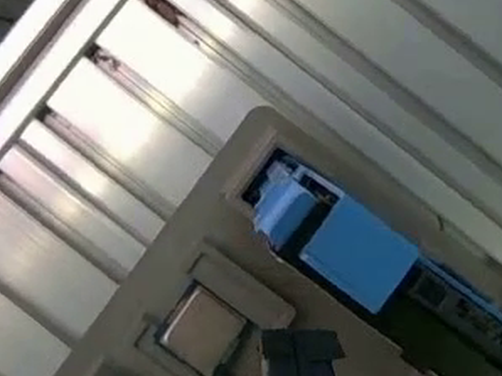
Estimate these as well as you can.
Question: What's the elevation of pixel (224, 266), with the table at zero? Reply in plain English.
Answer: Its height is 1.8 centimetres.

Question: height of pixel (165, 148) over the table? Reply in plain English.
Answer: Its height is 0.0 centimetres.

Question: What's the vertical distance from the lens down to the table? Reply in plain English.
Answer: The camera is at 34.1 centimetres.

